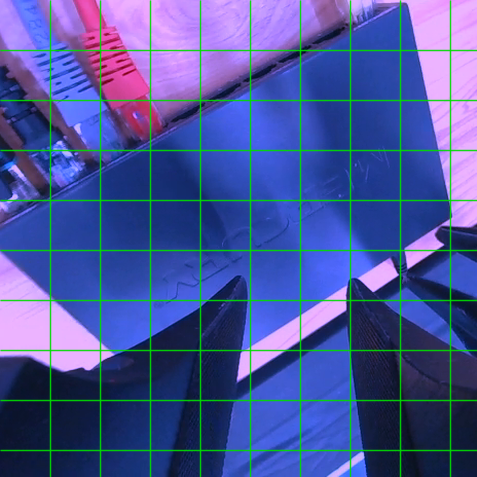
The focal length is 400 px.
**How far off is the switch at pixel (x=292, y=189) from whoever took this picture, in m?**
About 0.15m.

